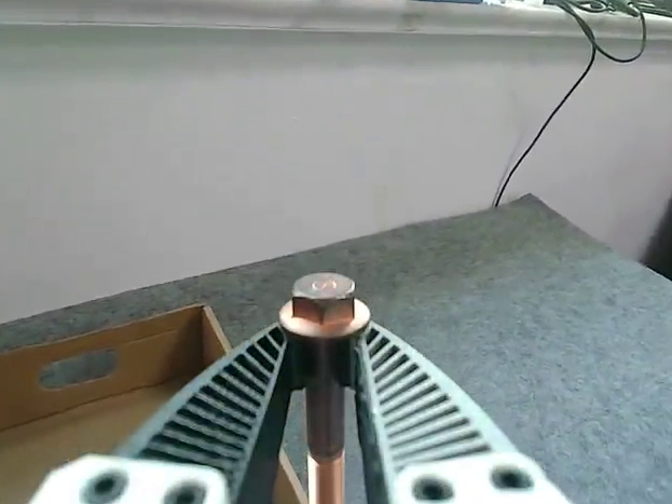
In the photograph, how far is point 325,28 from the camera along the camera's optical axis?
40.0cm

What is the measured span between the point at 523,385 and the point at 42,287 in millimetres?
410

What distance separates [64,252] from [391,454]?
383mm

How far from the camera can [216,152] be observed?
0.412 m

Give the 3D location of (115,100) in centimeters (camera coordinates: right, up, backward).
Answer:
(-15.6, 10.7, -34.4)

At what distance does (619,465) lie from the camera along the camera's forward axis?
14.80 inches

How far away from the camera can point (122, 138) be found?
1.185ft

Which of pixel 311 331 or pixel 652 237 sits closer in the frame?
pixel 311 331

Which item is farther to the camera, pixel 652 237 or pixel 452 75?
pixel 652 237

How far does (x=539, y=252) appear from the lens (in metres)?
0.624

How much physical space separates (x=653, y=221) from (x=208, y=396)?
1.163m

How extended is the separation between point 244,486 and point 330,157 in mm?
429

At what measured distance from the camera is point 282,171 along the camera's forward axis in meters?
0.461

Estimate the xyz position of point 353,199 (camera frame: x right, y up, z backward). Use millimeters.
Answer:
(19, 58, -534)

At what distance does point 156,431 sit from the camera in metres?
0.086

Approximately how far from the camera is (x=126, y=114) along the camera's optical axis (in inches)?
13.94

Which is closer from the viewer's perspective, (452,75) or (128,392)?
(128,392)

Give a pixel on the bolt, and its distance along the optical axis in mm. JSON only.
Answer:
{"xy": [324, 304], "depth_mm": 110}
